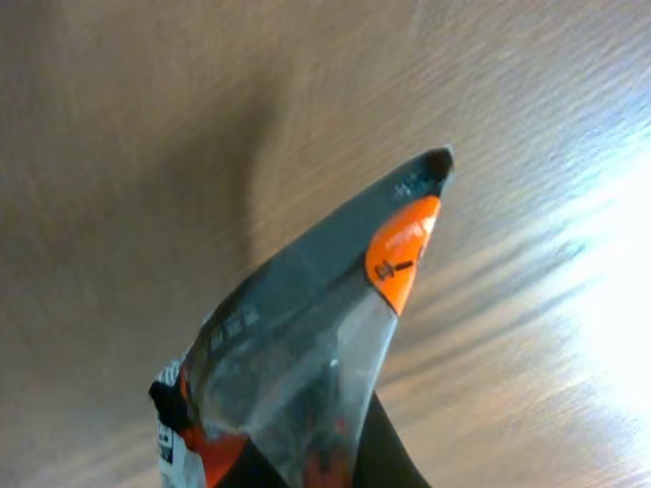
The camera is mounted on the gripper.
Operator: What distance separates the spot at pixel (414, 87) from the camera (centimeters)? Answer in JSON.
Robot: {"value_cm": 11.4}
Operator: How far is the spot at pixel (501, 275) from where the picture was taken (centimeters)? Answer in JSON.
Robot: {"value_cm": 12.8}
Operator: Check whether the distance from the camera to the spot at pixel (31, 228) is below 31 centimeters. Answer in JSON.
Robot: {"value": true}
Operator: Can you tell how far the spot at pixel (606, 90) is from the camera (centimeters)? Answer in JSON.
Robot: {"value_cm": 11.2}
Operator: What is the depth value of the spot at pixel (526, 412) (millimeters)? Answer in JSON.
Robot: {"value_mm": 141}
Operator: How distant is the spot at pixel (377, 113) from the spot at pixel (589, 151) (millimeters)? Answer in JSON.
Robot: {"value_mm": 57}
